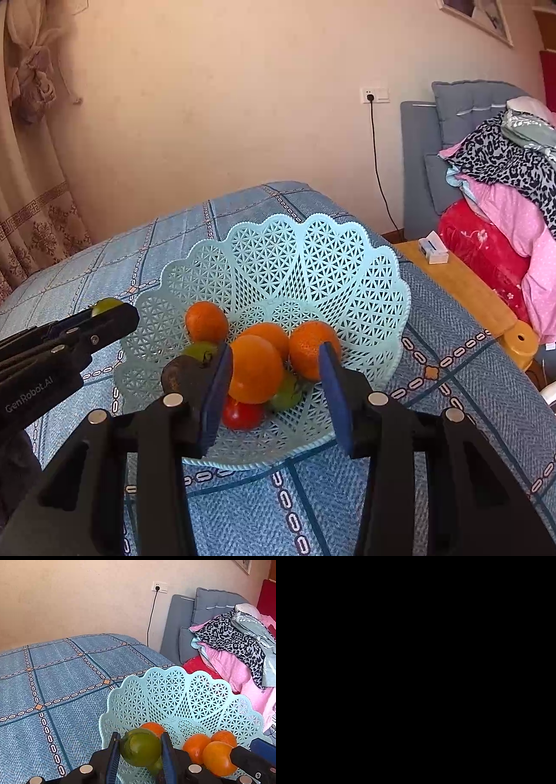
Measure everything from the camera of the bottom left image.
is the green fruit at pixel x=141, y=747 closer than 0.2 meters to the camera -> Yes.
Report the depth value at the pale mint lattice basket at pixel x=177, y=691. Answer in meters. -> It's about 0.263 meters away.
